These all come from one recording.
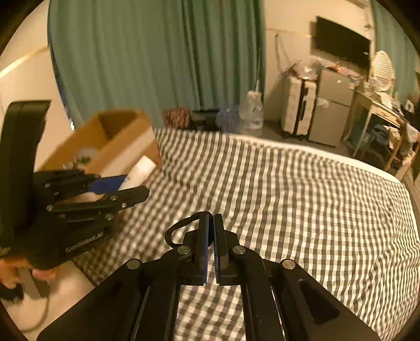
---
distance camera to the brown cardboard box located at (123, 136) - 10.5 inches
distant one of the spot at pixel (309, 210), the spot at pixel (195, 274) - the spot at pixel (309, 210)
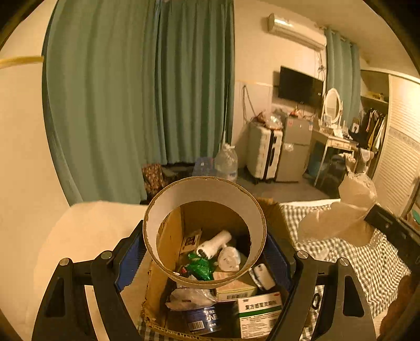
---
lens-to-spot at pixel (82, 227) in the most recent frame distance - 14.8 inches
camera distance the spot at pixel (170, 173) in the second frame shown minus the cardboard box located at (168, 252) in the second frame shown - 60.7 inches
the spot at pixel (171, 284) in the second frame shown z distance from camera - 9.1 inches
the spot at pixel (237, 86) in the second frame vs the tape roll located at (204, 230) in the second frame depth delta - 49.0 inches
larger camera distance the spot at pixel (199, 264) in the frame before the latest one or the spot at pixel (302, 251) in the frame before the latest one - the spot at pixel (302, 251) in the frame before the latest one
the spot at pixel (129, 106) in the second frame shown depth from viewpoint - 37.3 inches
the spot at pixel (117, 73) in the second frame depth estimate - 28.6 inches
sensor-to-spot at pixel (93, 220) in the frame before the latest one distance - 3.9 inches
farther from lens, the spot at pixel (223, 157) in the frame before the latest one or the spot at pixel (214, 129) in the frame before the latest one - the spot at pixel (214, 129) in the frame before the latest one
